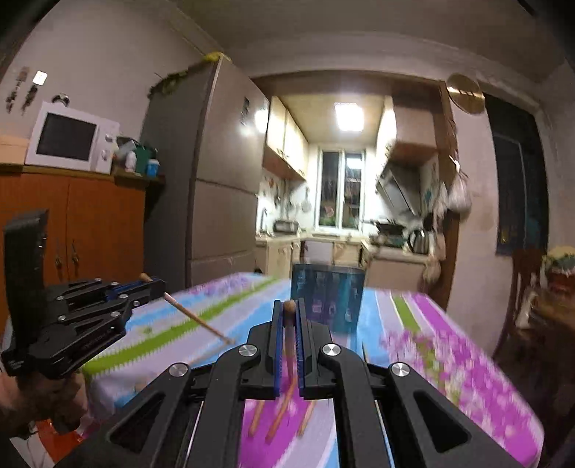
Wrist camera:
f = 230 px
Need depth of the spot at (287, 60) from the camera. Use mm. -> I'd say 1468 millimetres.
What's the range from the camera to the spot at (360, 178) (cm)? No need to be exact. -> It's 353 centimetres away.
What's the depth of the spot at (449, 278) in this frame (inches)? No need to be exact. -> That's 46 inches.
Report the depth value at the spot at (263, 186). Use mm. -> 3007 millimetres.
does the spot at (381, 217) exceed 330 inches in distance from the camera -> no
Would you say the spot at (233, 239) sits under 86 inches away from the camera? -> yes
